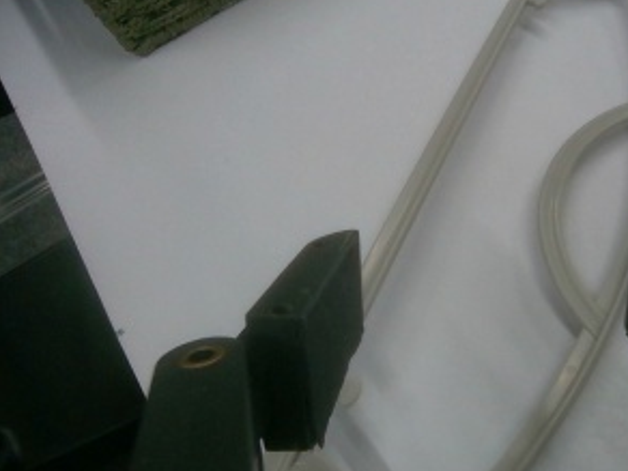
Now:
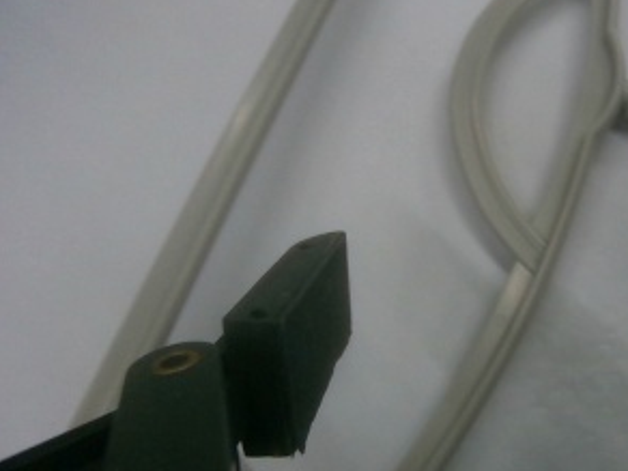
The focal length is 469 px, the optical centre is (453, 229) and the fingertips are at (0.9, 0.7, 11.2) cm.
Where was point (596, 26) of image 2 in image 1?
out of view
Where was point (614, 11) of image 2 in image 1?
out of view
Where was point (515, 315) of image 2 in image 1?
[581, 367]
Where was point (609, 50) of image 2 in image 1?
out of view
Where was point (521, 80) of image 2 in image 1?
[590, 194]
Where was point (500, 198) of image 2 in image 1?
[569, 274]
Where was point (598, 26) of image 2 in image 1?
out of view
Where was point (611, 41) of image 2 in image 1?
out of view
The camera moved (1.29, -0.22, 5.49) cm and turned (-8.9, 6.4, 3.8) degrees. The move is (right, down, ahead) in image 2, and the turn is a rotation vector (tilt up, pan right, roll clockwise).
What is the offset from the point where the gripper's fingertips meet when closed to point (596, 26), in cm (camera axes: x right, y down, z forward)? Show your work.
Same point in image 1: out of view, so can't triangulate
Depth ≈ 15.4 cm
Right of the camera = (x − centre x) × depth ÷ focal length = (596 − 453) × 15.4 ÷ 469 = 4.7 cm
Down from the camera = (y − centre y) × depth ÷ focal length = (26 − 229) × 15.4 ÷ 469 = -6.7 cm
Offset = (right, down, depth) − fingertips = (4.7, -6.7, 15.4) − (0.9, 0.7, 11.2) = (3.8, -7.4, 4.2) cm
Between the fingers? no
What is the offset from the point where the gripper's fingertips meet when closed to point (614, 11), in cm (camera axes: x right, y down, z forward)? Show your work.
Same point in image 1: out of view, so can't triangulate
Depth ≈ 15.3 cm
Right of the camera = (x − centre x) × depth ÷ focal length = (614 − 453) × 15.3 ÷ 469 = 5.3 cm
Down from the camera = (y − centre y) × depth ÷ focal length = (11 − 229) × 15.3 ÷ 469 = -7.1 cm
Offset = (right, down, depth) − fingertips = (5.3, -7.1, 15.3) − (0.9, 0.7, 11.2) = (4.4, -7.8, 4.1) cm
Between the fingers? no
